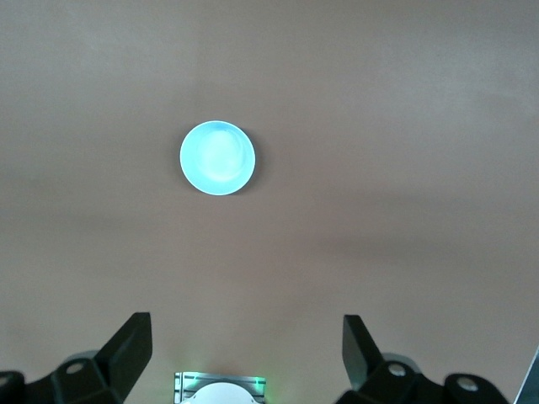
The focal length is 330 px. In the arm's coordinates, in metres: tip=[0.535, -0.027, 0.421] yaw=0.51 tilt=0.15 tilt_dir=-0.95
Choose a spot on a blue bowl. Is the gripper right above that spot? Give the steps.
Blue bowl: pixel (216, 151)
Where the gripper would land: (258, 174)
Offset right in the picture ~ -0.073 m
Offset up in the picture ~ 0.042 m
Picture right, in the arm's axes = (cos(yaw), sin(yaw)) = (cos(0.51), sin(0.51)) = (0.873, 0.488)
Picture up, in the arm's axes = (-sin(yaw), cos(yaw)) = (-0.488, 0.873)
Move = offset right * picture right + offset up * picture up = -0.073 * (0.873, 0.488) + 0.042 * (-0.488, 0.873) = (-0.084, 0.001) m
Target = tip + move = (0.535, -0.027) + (-0.084, 0.001) = (0.451, -0.026) m
Length of the move = sqrt((-0.084)**2 + 0.001**2) = 0.084 m
Lined up (within 0.02 m)? 0.084 >= 0.02, so no
